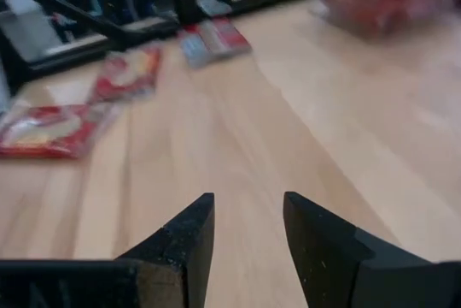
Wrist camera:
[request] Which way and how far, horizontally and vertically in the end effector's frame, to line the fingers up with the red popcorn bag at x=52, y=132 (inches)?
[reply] Go 8.9 in to the left and 1.5 in down.
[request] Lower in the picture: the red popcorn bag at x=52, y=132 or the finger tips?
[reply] In the picture, the finger tips appear lower than the red popcorn bag at x=52, y=132.
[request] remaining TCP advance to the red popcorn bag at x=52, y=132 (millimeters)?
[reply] Close to 238 mm.
